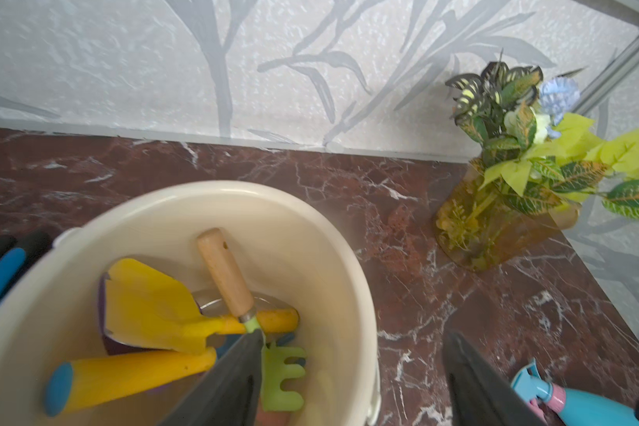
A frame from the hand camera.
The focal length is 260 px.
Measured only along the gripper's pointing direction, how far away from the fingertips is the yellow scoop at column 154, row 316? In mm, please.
74 millimetres
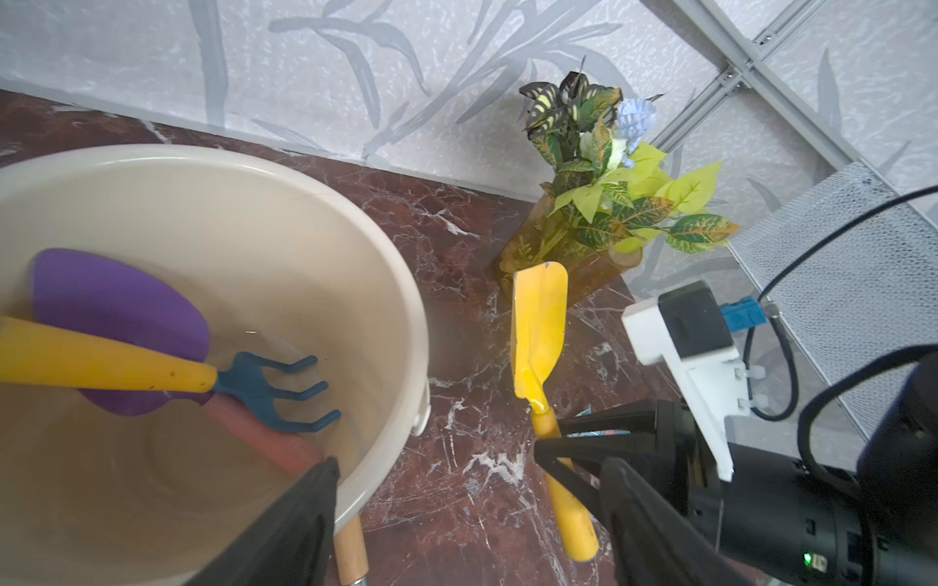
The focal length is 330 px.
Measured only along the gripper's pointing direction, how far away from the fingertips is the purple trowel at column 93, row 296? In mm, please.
96 millimetres
